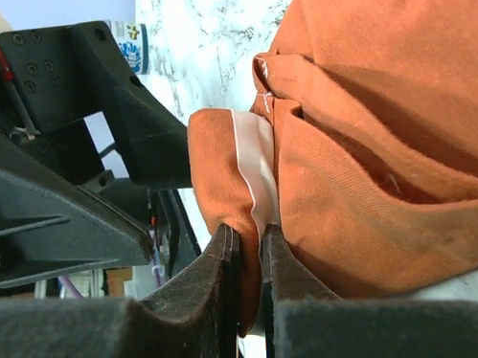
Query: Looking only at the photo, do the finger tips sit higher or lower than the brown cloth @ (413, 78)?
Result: Lower.
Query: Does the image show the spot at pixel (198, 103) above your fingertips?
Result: Yes.
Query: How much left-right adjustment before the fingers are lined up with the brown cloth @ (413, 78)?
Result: 3.8cm right.
